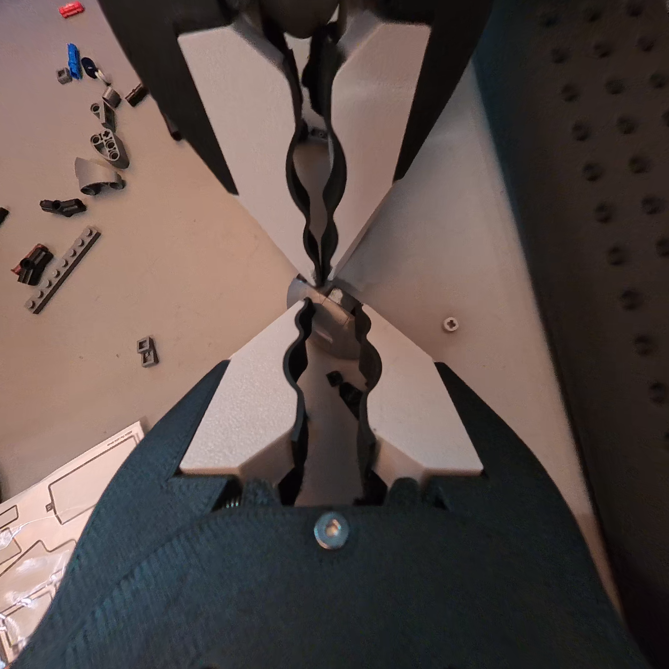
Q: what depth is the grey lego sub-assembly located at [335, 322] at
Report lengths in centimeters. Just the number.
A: 15.6
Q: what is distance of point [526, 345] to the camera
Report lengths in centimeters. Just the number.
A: 15.4
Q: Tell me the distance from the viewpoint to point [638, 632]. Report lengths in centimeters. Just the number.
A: 12.9
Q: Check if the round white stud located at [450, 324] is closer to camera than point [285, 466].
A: nope
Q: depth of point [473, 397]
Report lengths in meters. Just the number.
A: 0.080
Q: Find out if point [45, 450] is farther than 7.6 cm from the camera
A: yep
